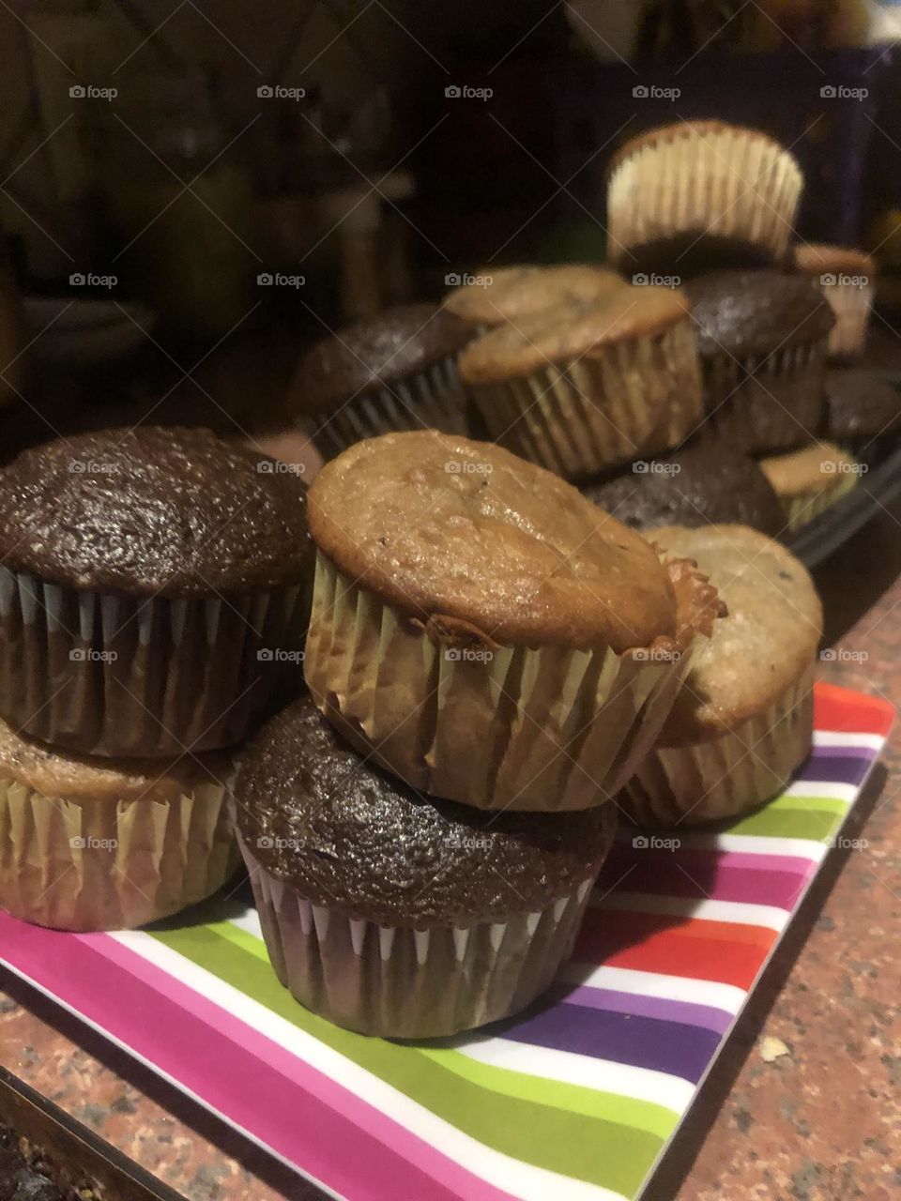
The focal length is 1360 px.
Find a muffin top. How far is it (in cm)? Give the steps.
Location: (494, 549)
Edge pixels: (313, 484), (703, 621)
Span in the image = √((703 − 313)² + (621 − 484)²) = 413 px
Physical span ≈ 7.3 cm
Distance from the camera = focal length × physical span / span in the image = 1360 × 7.3 / 413 = 24.0 cm
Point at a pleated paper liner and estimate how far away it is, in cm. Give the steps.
Location: (492, 700)
Edge pixels: (308, 678), (661, 722)
Span in the image = √((661 − 308)² + (722 − 678)²) = 356 px
Physical span ≈ 6.4 cm
Distance from the camera = focal length × physical span / span in the image = 1360 × 6.4 / 356 = 24.4 cm
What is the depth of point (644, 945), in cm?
28.1
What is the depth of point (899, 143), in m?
0.304
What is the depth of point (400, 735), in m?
0.244
